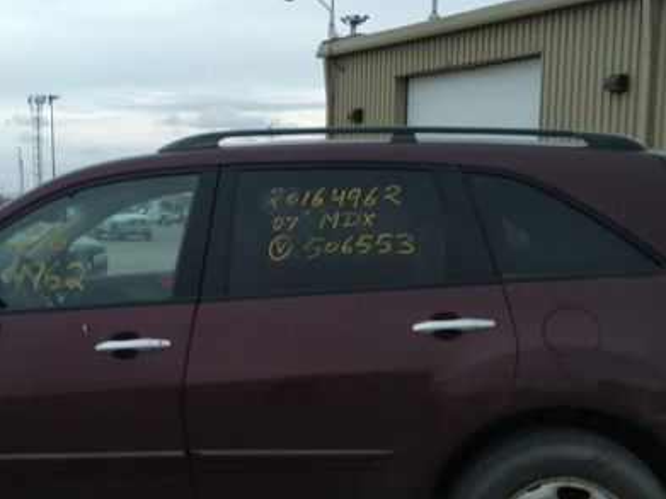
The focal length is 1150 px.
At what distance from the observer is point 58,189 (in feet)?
14.0

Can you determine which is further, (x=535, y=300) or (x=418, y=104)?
(x=418, y=104)

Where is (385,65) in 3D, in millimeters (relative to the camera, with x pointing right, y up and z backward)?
(1021, 3670, -23860)

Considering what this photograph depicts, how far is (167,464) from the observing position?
4.01 meters

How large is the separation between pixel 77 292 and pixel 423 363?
4.15 feet

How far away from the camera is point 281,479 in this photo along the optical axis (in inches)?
159

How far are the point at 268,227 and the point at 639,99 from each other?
15.1 metres

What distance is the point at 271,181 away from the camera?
424 centimetres

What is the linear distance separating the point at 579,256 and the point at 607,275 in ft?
0.37

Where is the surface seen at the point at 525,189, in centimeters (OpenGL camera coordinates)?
(67, 21, -422)

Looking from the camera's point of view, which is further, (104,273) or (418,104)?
(418,104)

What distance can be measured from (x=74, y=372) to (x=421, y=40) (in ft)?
63.7

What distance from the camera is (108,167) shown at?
4323 mm

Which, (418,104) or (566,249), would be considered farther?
(418,104)

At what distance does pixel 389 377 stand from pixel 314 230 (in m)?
0.60

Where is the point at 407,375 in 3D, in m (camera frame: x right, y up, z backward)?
(0.25, -0.43, -3.98)

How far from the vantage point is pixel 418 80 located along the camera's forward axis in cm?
2327

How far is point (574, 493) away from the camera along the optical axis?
405 centimetres

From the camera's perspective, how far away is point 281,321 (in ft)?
13.3

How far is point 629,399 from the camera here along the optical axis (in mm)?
3984

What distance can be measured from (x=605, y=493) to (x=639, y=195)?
1.05 metres
